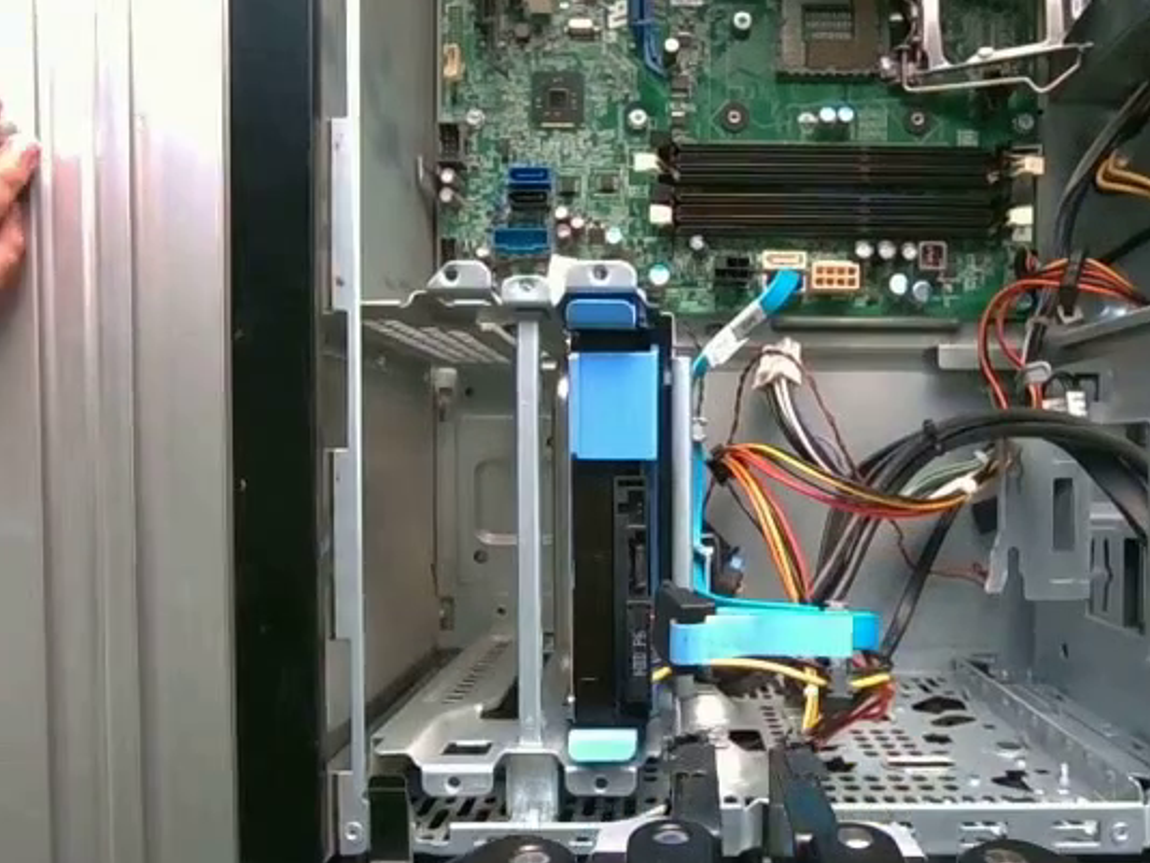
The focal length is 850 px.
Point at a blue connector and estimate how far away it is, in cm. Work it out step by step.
Location: (511, 244)
Endpoints: (492, 242), (550, 242)
Apparent span = 550 - 492 = 58 px
Real span ≈ 2.4 cm
Distance from the camera = focal length × real span / apparent span = 850 × 2.4 / 58 = 35.2 cm
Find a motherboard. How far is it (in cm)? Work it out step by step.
Location: (683, 110)
Endpoints: (440, 127), (1035, 135)
Apparent span = √((1035 - 440)² + (135 - 127)²) = 595 px
Real span ≈ 24.1 cm
Distance from the camera = focal length × real span / apparent span = 850 × 24.1 / 595 = 34.4 cm
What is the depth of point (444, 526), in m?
0.361
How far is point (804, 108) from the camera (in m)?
0.347
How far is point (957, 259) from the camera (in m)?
0.348
